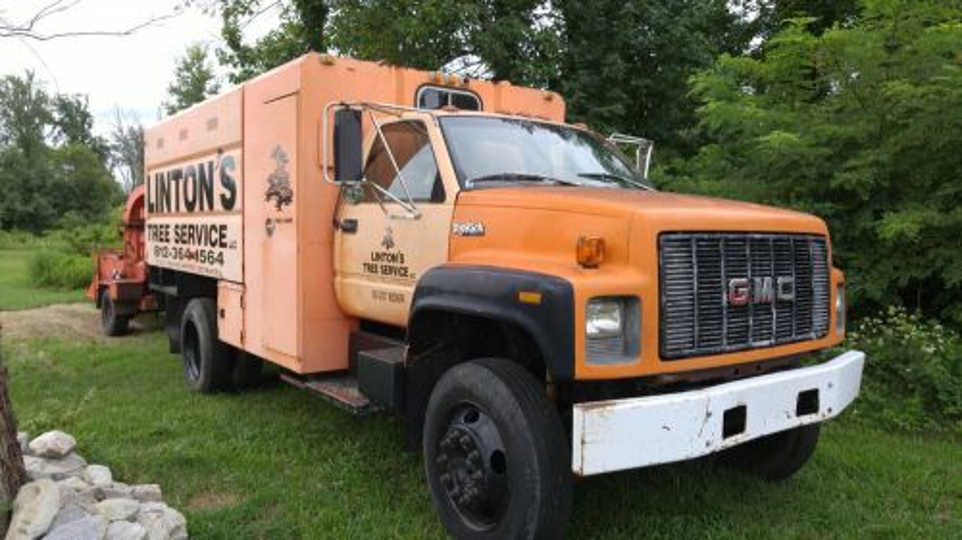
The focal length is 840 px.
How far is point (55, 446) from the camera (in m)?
5.05
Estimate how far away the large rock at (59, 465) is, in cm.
485.2
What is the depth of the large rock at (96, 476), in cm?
486.1
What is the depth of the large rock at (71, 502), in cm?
407.8
